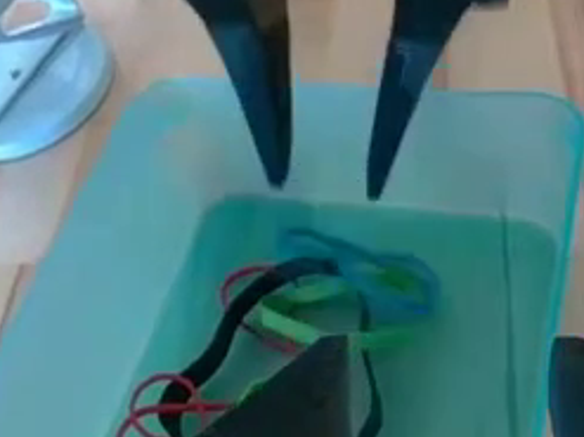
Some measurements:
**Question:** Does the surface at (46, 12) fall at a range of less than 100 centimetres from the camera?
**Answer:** yes

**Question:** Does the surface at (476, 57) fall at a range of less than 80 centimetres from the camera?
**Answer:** yes

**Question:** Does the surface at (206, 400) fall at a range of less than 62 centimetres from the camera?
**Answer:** yes

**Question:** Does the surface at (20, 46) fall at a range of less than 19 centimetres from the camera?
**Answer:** no

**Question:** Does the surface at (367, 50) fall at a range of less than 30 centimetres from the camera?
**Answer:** no

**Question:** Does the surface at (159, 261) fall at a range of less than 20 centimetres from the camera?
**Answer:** no

